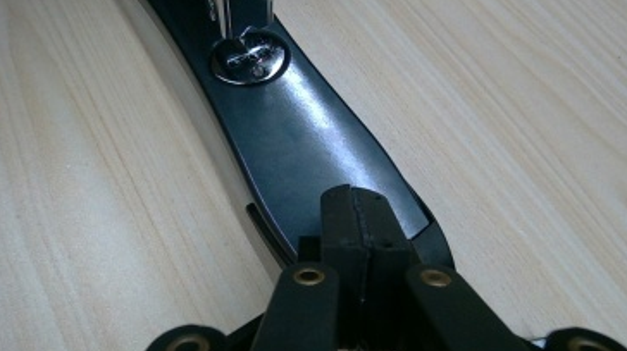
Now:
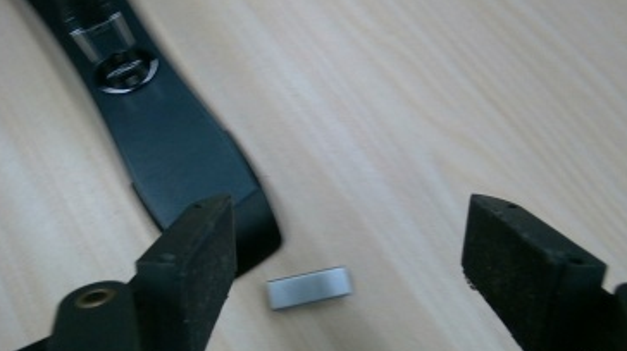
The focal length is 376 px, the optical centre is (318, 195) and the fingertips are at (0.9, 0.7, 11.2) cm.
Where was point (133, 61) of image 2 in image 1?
[260, 47]
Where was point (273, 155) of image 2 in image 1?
[427, 178]
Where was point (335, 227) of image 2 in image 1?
[515, 281]
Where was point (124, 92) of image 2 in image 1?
[246, 84]
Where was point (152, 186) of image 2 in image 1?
[280, 209]
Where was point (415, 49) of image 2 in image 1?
[576, 61]
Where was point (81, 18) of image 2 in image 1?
out of view
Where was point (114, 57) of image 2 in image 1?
[237, 40]
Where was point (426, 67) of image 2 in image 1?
[592, 84]
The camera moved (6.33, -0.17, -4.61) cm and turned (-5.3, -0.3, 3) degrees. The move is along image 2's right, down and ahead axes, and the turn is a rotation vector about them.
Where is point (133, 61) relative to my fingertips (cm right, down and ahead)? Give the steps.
Match in image 1: (260, 47)
Lens distortion: small
Corrected for the turn = (260, 47) rotated by (5.3, 0.3, -3) degrees = (251, 9)
Disparity in x = 251 - 133 = 118 px
Pixels from centre = 251 - 318 = -67 px
Depth = (focal length * move right - pixels from centre * move ahead) / disparity = (376 * 6.33 - (-67) * (-4.61)) / 118 = (2380.08 - 308.87) / 118 = 2071.21 / 118 = 17.6 cm
Right of the camera = (x - centre x) * depth / focal length = (133 - 318) * 17.6 / 376 = -8.7 cm
Down from the camera = (y - centre y) * depth / focal length = (61 - 195) * 17.6 / 376 = -6.3 cm
From the fingertips = (right, down, depth) - fingertips = (-8.7, -6.3, 17.6) - (0.9, 0.7, 11.2) = (-9.6, -7.0, 6.4) cm
Between the fingers? no
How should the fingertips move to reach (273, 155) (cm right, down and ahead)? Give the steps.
Match in image 1: (427, 178)
Lens distortion: small
Corrected for the turn = (427, 178) rotated by (5.3, 0.3, -3) degrees = (428, 137)
Disparity in x = 428 - 273 = 155 px
Pixels from centre = 428 - 318 = 110 px
Depth = (focal length * move right - pixels from centre * move ahead) / disparity = (376 * 6.33 - 110 * (-4.61)) / 155 = (2380.08 - (-507.1)) / 155 = 2887.18 / 155 = 18.6 cm
Right of the camera = (x - centre x) * depth / focal length = (273 - 318) * 18.6 / 376 = -2.2 cm
Down from the camera = (y - centre y) * depth / focal length = (155 - 195) * 18.6 / 376 = -2.0 cm
From the fingertips = (right, down, depth) - fingertips = (-2.2, -2.0, 18.6) - (0.9, 0.7, 11.2) = (-3.1, -2.7, 7.4) cm
Between the fingers? no
